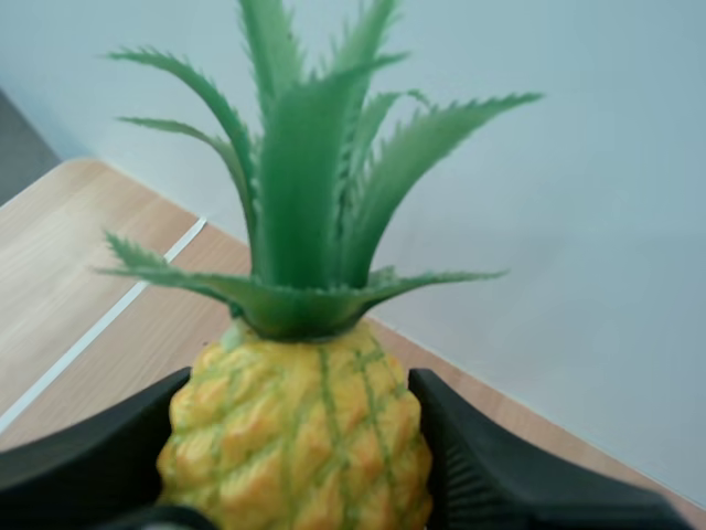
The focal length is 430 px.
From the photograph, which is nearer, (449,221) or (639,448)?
(449,221)

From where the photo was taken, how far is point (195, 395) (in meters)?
0.084

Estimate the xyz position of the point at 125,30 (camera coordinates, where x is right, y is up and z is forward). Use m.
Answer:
(-0.169, 0.175, 0.310)

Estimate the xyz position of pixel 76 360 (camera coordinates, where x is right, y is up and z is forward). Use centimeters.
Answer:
(-27.9, -9.1, 42.3)

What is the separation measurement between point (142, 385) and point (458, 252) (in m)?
0.324

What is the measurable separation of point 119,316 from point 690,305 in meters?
0.482

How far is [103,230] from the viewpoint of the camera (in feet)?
1.645

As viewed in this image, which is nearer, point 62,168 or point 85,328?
point 85,328

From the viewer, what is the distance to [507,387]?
16.39 inches

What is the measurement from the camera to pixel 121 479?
79 mm

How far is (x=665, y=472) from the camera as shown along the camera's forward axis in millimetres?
379

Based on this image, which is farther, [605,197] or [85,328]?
[85,328]

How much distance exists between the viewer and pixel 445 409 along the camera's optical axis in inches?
3.45

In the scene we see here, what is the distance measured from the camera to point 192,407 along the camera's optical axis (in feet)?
0.271

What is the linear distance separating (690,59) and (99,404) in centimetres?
48.0

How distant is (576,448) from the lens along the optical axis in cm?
38.9

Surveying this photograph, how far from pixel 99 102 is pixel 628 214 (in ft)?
1.562
